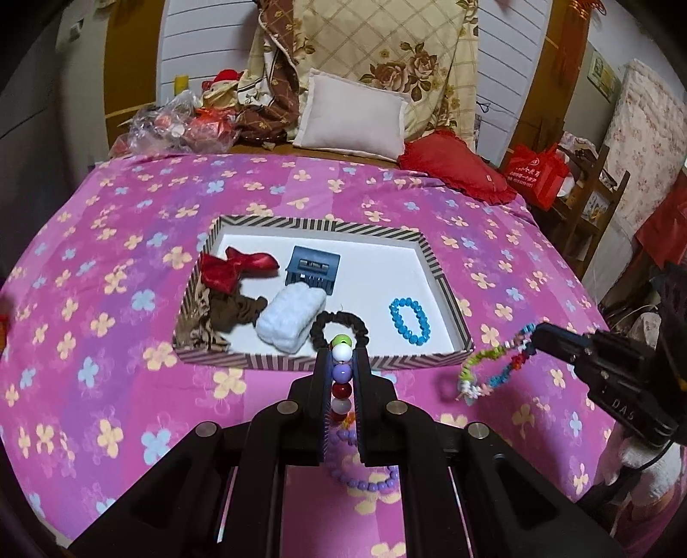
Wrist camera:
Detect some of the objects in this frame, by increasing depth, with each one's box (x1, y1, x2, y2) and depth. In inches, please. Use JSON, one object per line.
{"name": "striped cardboard box", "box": [173, 215, 474, 371], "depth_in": 8.7}
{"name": "brown scrunchie", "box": [210, 288, 268, 333], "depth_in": 10.3}
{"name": "black scrunchie", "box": [310, 311, 369, 351], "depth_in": 10.7}
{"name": "red satin bow", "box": [200, 247, 279, 294], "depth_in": 10.9}
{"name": "blue beaded bracelet", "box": [389, 298, 430, 346], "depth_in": 12.5}
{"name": "red pillow", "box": [398, 129, 517, 204], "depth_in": 30.7}
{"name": "white pillow", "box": [294, 69, 410, 161], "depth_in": 31.9}
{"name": "red shopping bag", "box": [505, 145, 569, 210], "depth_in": 36.6}

